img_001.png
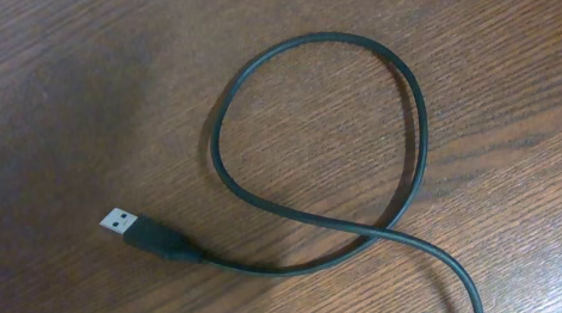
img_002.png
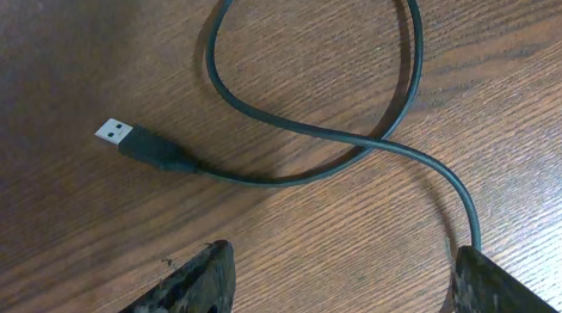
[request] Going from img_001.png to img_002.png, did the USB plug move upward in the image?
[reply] yes
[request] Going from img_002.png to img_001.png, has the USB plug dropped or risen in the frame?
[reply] dropped
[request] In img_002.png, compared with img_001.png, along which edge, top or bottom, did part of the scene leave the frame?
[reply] top
